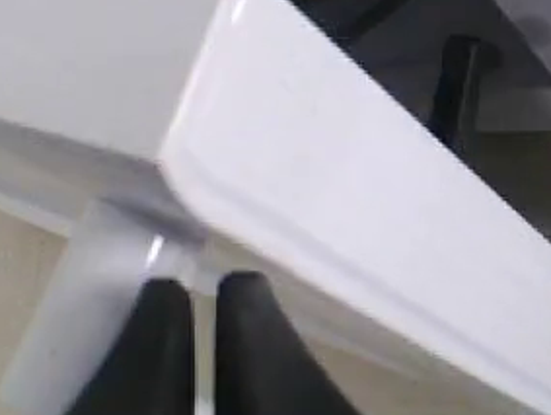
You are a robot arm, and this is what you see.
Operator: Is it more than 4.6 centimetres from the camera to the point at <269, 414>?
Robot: yep
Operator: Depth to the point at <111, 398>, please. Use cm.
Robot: The depth is 8.9 centimetres.
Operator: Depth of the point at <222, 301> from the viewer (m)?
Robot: It's 0.111 metres away.
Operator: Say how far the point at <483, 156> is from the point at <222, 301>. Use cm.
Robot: roughly 29.4 centimetres
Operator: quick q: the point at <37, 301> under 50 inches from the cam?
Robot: yep
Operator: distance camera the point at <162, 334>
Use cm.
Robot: It's 10.1 centimetres away.
